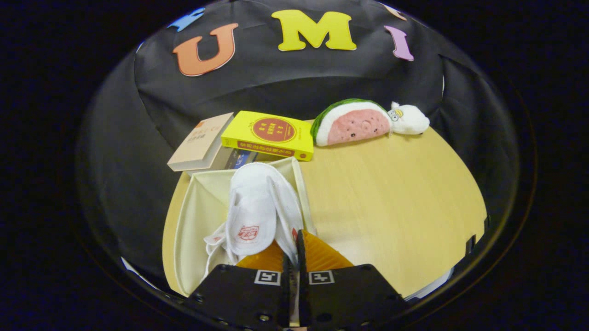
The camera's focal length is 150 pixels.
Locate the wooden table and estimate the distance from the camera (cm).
(391, 197), 30 centimetres
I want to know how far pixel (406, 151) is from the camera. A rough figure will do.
41 centimetres.
